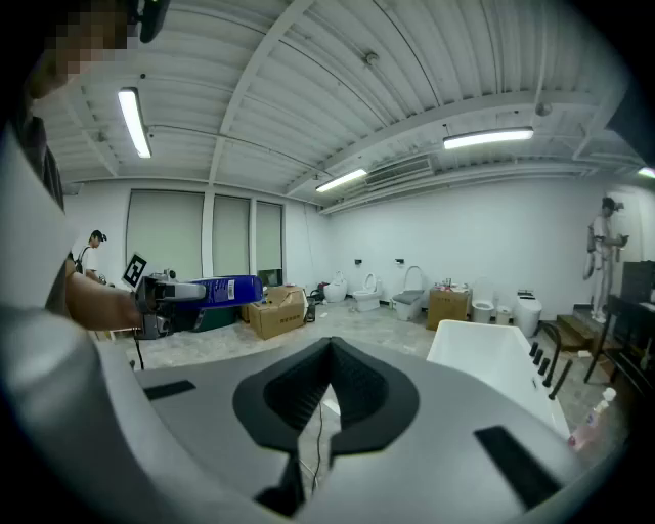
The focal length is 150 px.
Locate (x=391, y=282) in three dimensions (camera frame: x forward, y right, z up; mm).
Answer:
(3446, 1426, -474)

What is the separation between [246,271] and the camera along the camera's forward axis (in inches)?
128.70

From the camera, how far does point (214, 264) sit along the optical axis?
2.818 m

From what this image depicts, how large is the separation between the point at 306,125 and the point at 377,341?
3.107 metres

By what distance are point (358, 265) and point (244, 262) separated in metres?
2.849

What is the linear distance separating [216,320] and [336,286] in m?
2.843

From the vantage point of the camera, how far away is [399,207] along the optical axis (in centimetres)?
323.5

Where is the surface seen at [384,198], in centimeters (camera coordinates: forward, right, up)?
(342.6, 129.1, 154.6)

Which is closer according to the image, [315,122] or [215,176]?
[315,122]

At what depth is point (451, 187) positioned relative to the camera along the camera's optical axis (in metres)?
2.349

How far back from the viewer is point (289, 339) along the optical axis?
209.5 cm

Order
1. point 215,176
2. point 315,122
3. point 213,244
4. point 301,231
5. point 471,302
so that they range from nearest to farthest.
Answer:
point 315,122 < point 471,302 < point 215,176 < point 213,244 < point 301,231

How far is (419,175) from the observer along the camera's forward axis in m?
2.330

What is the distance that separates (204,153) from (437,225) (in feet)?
14.586

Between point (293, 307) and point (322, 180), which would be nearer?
point (293, 307)

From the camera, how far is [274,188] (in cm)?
336.6

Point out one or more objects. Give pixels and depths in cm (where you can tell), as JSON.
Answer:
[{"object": "bathtub", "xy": [501, 359]}, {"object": "bottle", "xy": [220, 292], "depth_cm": 21.8}]

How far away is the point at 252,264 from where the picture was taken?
10.666ft
